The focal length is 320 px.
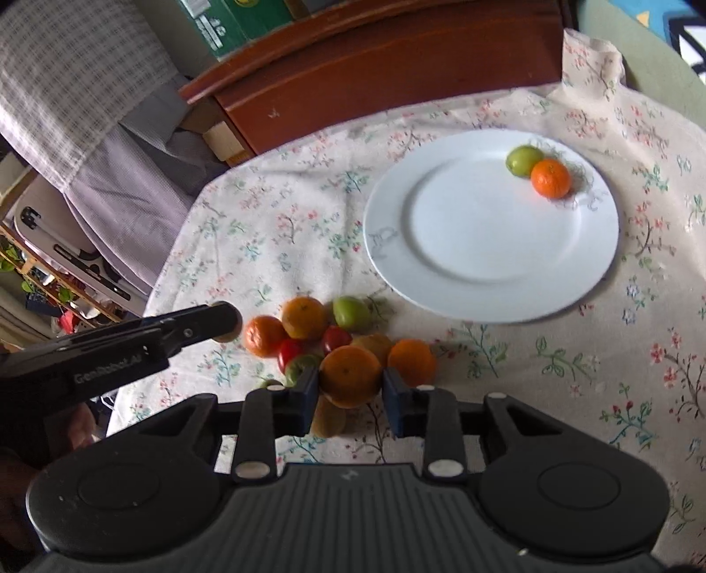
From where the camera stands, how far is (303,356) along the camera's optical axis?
0.21 m

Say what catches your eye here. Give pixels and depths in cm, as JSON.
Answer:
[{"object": "green fruit", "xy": [522, 160], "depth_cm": 22.2}, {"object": "small orange", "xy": [550, 178], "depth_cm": 20.0}, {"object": "white plate", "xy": [467, 246], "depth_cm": 22.7}]

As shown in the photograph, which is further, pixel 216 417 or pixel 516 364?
pixel 516 364

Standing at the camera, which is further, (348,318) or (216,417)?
(348,318)

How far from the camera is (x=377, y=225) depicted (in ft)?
0.85

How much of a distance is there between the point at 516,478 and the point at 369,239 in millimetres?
219

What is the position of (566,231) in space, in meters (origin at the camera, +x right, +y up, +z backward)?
(0.159, 0.047, -0.198)

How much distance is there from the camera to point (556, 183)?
19.9 cm

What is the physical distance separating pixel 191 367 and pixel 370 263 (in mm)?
192

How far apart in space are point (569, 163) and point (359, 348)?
240 mm

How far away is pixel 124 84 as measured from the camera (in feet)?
1.33

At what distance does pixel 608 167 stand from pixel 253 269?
357mm

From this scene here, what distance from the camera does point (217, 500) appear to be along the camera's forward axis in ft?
0.15

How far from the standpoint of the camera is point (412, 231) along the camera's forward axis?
25.4 cm

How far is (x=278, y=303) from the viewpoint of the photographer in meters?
0.28

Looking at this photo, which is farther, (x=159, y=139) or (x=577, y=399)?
(x=159, y=139)

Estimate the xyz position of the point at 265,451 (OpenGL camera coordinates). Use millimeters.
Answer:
(-18, -33, -63)

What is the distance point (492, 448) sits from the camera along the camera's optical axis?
0.236 ft
